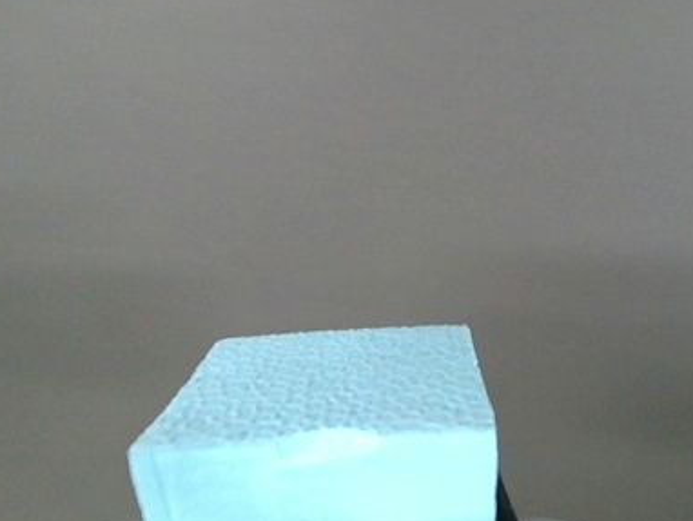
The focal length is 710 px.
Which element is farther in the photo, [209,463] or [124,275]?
[124,275]

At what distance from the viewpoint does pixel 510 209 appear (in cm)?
39.8

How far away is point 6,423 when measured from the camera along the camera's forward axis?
46.5 centimetres

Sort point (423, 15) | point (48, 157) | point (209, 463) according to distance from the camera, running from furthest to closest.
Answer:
point (48, 157), point (423, 15), point (209, 463)

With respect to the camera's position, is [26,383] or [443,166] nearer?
[443,166]

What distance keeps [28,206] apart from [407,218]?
22.5cm

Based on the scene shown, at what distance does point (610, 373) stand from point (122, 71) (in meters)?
0.335

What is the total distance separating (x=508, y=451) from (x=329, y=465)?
0.349 m

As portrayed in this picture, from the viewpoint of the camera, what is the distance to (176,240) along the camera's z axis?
1.389 ft

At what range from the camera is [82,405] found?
0.456m

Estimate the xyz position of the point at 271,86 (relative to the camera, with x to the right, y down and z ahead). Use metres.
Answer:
(-0.042, -0.098, 0.395)

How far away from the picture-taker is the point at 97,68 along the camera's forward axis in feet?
1.322

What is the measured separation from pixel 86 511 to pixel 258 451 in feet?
1.366

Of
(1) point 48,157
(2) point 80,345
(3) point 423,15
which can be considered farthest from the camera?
(2) point 80,345

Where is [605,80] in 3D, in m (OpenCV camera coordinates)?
(0.142, -0.099, 0.375)

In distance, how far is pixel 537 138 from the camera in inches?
15.24

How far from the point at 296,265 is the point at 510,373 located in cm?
14.4

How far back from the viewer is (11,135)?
0.418 m

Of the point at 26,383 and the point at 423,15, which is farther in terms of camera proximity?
the point at 26,383

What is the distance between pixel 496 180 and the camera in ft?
1.296

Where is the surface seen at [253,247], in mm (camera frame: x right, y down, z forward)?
(-55, -8, 420)

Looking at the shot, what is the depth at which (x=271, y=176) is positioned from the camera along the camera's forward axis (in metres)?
0.408

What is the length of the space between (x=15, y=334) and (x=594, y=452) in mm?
367
